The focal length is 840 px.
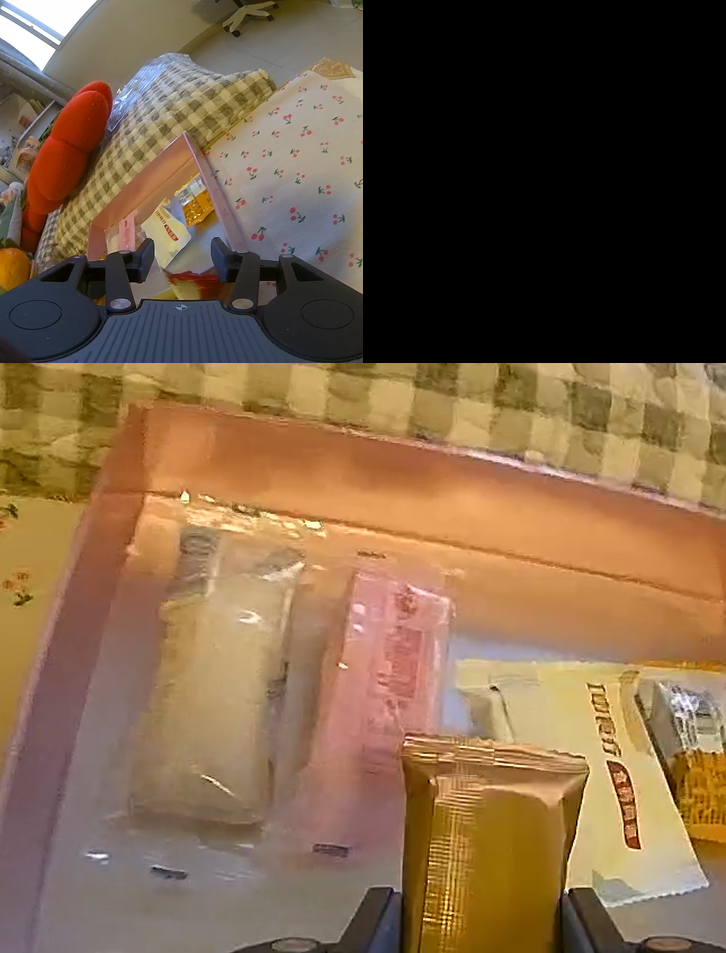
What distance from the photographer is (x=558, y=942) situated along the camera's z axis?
0.130 metres

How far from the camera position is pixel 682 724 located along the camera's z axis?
26.9 centimetres

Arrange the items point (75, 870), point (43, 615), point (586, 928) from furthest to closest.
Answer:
point (43, 615) → point (75, 870) → point (586, 928)

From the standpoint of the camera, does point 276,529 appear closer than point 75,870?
No

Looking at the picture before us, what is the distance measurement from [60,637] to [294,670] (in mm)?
76

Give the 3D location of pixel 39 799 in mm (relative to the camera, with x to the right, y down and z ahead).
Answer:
(-87, 36, 211)

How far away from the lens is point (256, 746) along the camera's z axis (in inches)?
9.36

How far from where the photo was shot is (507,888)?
0.134 metres

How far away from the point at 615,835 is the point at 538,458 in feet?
0.475

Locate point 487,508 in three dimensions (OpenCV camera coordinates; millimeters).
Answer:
(45, -55, 303)

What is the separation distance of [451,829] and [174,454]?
19.7cm

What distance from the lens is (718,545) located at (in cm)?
30.6

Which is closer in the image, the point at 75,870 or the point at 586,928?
the point at 586,928

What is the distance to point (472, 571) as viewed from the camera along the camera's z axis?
1.020 feet

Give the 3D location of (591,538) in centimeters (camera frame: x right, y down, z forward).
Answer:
(8.6, -4.6, 31.0)

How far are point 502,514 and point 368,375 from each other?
7.1cm

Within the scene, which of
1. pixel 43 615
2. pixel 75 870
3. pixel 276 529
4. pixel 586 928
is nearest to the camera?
pixel 586 928

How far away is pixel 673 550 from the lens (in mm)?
311

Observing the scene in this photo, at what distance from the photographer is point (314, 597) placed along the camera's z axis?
28.6 cm

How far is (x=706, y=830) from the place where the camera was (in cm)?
25.2

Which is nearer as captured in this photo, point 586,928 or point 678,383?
point 586,928

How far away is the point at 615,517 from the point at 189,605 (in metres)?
0.159

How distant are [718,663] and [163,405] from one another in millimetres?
231
